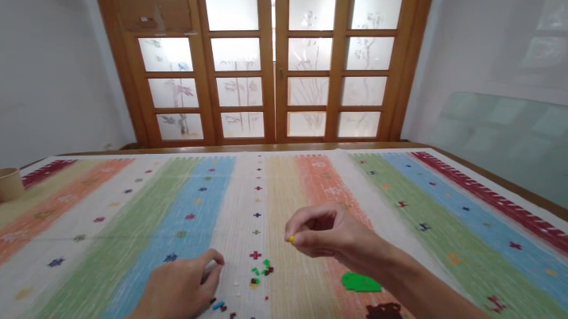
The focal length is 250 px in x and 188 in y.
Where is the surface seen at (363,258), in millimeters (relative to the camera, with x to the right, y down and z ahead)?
(79, 128, 281)

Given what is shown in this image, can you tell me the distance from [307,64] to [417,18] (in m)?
0.999

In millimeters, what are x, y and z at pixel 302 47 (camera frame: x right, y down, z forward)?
(163, -1285, 1952)

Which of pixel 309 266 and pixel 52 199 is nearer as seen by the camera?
pixel 309 266

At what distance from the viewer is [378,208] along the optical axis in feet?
2.066

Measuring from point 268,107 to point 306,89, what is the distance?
17.07 inches

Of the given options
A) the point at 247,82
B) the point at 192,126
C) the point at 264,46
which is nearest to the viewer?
the point at 264,46

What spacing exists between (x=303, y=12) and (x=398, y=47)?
932 mm

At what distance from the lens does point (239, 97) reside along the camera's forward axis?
224.1cm

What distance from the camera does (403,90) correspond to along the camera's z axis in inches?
91.23

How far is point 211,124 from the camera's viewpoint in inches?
95.33

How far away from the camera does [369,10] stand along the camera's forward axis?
69.05 inches

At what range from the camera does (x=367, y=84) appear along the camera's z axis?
7.423 feet

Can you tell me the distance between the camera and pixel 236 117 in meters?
2.430

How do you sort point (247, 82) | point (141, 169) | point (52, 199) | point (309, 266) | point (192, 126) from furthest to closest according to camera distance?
point (192, 126) > point (247, 82) > point (141, 169) > point (52, 199) > point (309, 266)

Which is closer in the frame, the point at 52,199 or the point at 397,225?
the point at 397,225

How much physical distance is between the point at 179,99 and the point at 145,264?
216.7 cm

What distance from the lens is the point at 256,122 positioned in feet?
8.291

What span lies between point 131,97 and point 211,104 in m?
0.767

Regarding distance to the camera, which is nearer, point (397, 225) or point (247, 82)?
point (397, 225)

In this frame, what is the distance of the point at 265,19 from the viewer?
1791mm

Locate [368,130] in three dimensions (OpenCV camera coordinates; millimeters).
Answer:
(910, -428, 2672)

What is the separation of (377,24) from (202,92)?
5.586ft
